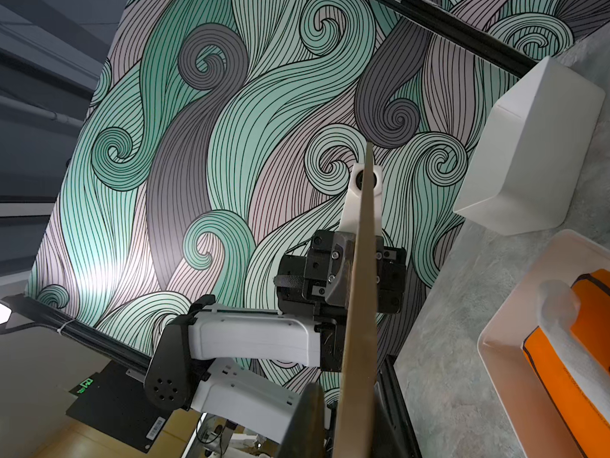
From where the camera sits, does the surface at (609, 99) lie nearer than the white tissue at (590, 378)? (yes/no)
no
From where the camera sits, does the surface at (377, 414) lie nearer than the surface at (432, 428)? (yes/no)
yes
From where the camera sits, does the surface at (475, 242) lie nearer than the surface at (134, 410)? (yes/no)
yes
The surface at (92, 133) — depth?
80.3 cm
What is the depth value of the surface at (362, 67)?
70.2 cm
